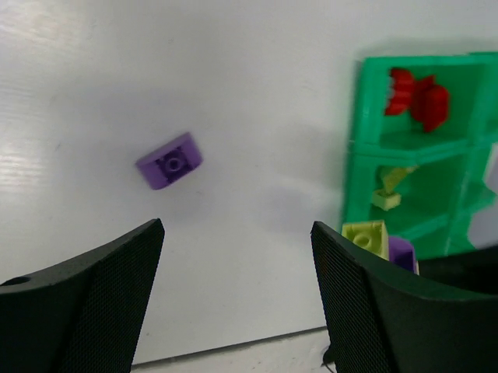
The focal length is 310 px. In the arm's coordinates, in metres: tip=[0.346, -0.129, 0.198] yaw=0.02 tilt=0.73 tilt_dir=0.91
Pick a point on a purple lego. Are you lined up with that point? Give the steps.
Purple lego: pixel (166, 165)
Where the gripper would land if it went straight down: (155, 153)
Error right in the image ~ 0.010 m
Error up in the image ~ -0.011 m
Image right, in the arm's axes = (cos(yaw), sin(yaw)) = (cos(0.02), sin(0.02)) = (1.000, 0.020)
Image up, in the arm's axes = (-sin(yaw), cos(yaw)) = (-0.020, 1.000)
Move = error right * image right + error up * image up = 0.010 * (1.000, 0.020) + (-0.011) * (-0.020, 1.000) = (0.010, -0.011) m
Target = tip + move = (0.346, -0.129) + (0.010, -0.011) = (0.356, -0.140) m
Length of the move = sqrt(0.010**2 + (-0.011)**2) = 0.015 m
Lined up (within 0.02 m)? 0.015 < 0.02, so yes
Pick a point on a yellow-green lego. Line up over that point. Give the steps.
Yellow-green lego: pixel (367, 237)
Where the gripper would land if it went straight down: (155, 153)
Error right in the image ~ 0.120 m
Error up in the image ~ -0.044 m
Image right, in the arm's axes = (cos(yaw), sin(yaw)) = (cos(0.02), sin(0.02)) = (1.000, 0.020)
Image up, in the arm's axes = (-sin(yaw), cos(yaw)) = (-0.020, 1.000)
Move = error right * image right + error up * image up = 0.120 * (1.000, 0.020) + (-0.044) * (-0.020, 1.000) = (0.121, -0.042) m
Target = tip + move = (0.346, -0.129) + (0.121, -0.042) = (0.467, -0.171) m
Length of the move = sqrt(0.121**2 + (-0.042)**2) = 0.128 m
Lined up already (within 0.02 m)? 0.128 >= 0.02, so no
